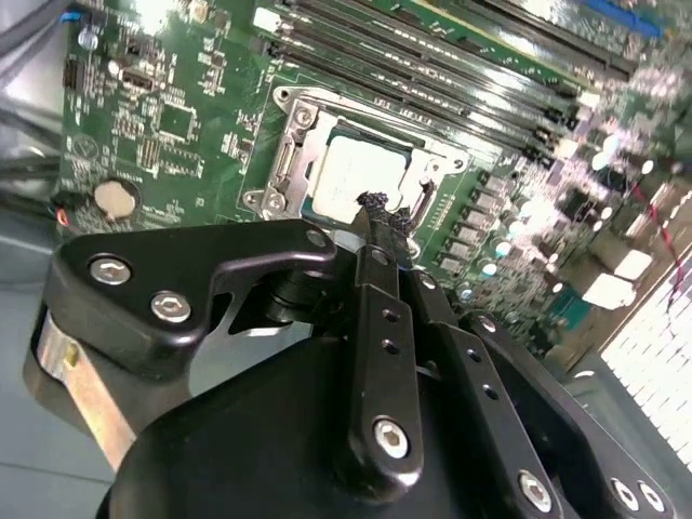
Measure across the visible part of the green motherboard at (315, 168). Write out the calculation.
Real size ≈ 31.2 cm
Endpoints: (61, 168), (668, 168)
Size in the image = 668 - 61 = 607 px
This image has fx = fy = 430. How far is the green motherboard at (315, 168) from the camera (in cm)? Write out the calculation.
Depth = focal length · real size / size in the image = 430 · 31.2 / 607 = 22.1 cm
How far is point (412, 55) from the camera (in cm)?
19.2
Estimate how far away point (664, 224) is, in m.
0.226
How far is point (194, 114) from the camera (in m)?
0.205
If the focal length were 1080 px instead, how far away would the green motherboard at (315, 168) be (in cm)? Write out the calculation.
Depth = focal length · real size / size in the image = 1080 · 31.2 / 607 = 55.5 cm
